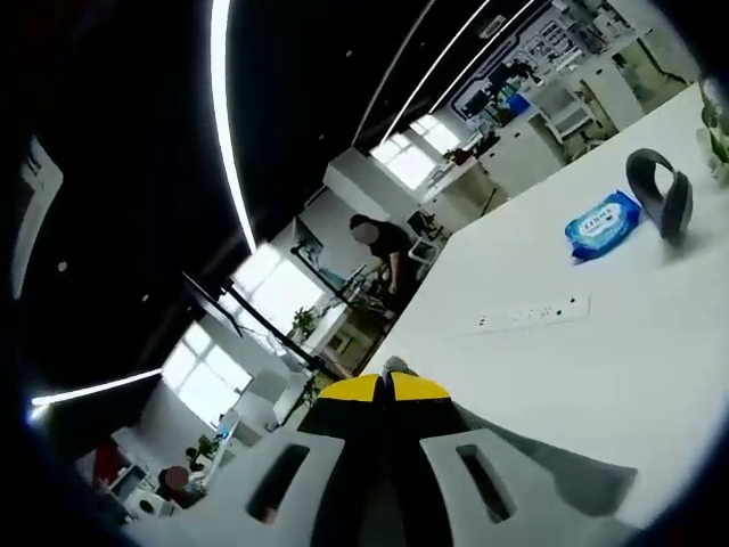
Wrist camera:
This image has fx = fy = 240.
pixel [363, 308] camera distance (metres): 2.43
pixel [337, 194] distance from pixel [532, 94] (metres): 4.13
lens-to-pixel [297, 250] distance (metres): 2.05
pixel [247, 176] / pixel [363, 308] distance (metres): 2.48
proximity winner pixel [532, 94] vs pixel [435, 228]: pixel [532, 94]
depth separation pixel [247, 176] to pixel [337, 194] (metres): 1.99
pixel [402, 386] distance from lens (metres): 0.09
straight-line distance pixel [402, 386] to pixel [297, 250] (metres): 2.09
